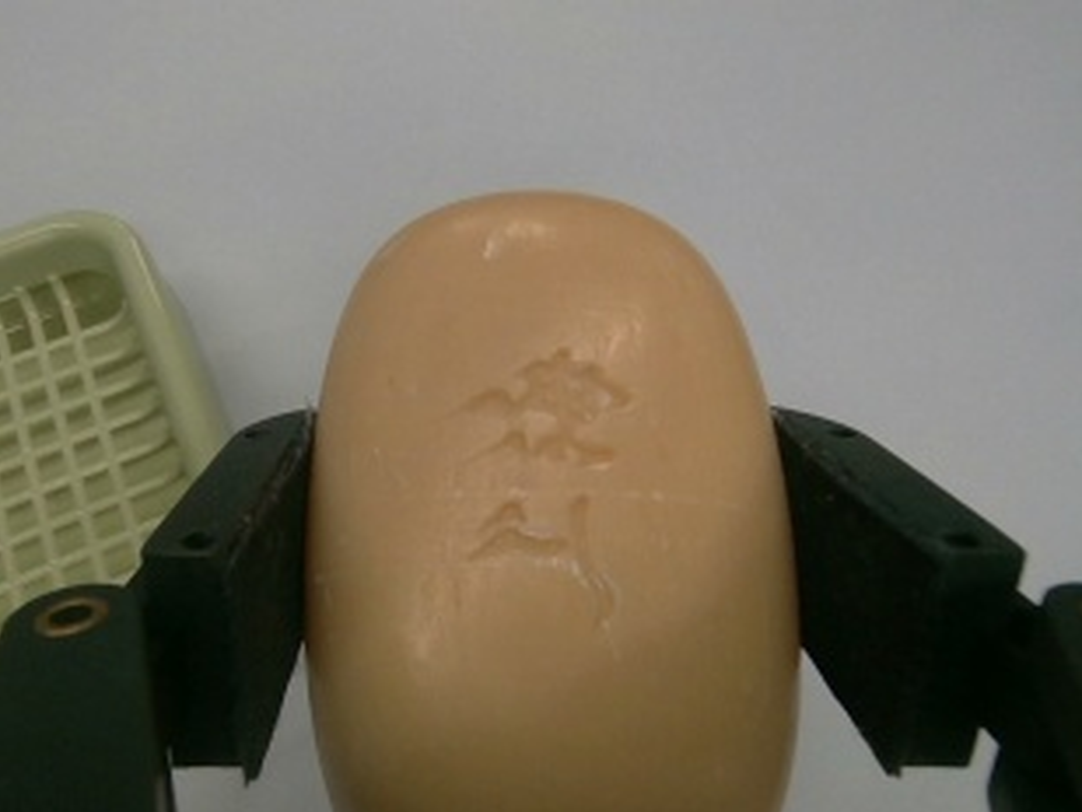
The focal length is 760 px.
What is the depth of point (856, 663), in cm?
7.7
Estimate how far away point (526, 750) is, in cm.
6.8
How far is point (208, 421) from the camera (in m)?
0.163
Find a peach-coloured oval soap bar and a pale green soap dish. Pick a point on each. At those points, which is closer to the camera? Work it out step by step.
Peach-coloured oval soap bar: pixel (555, 631), depth ≈ 7.1 cm
Pale green soap dish: pixel (1, 428), depth ≈ 17.9 cm
Compare the depths: 7.1 < 17.9
Closer: peach-coloured oval soap bar
